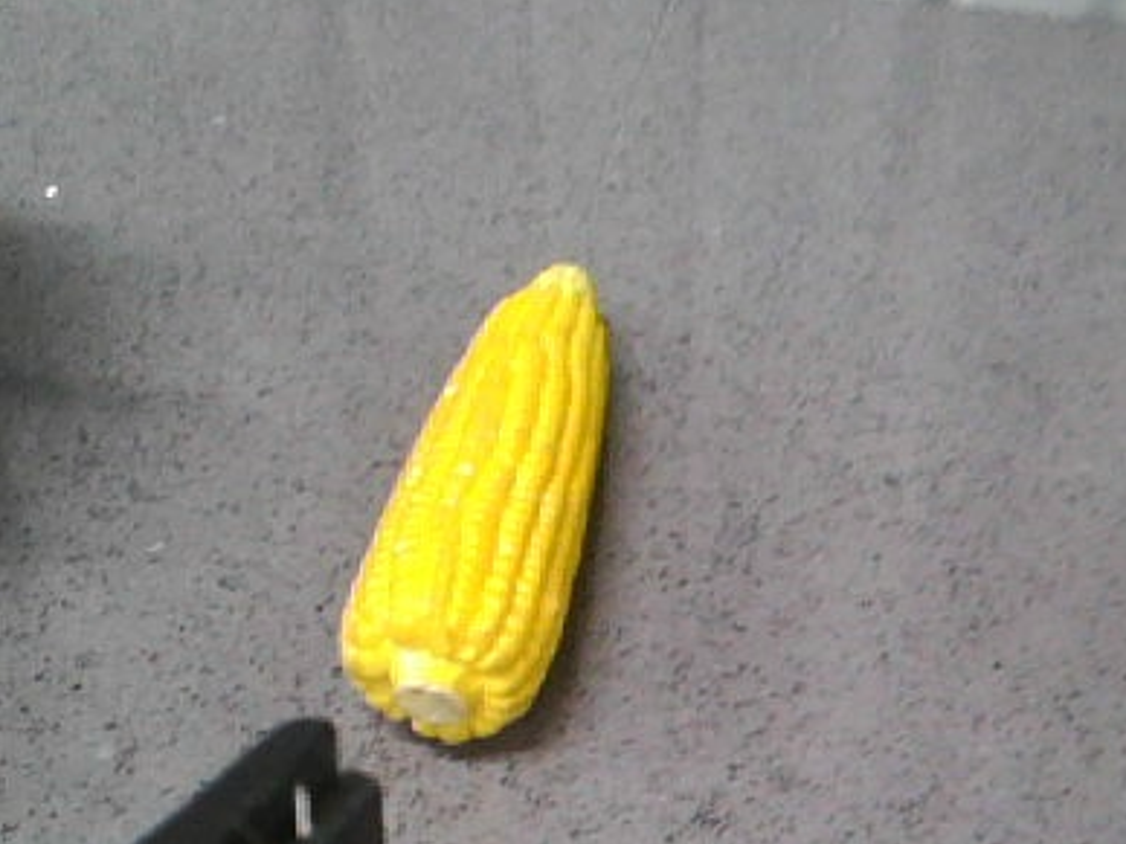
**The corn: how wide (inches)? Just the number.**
1.9

